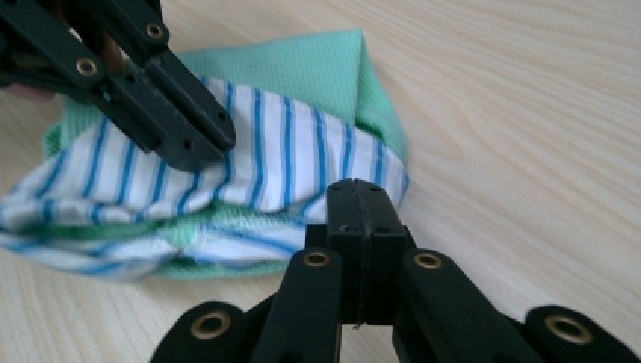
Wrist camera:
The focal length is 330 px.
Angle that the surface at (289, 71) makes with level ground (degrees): 13 deg
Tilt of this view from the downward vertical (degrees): 30 deg
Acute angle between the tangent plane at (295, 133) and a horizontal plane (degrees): 4 deg
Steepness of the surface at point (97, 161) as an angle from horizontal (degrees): 24 deg
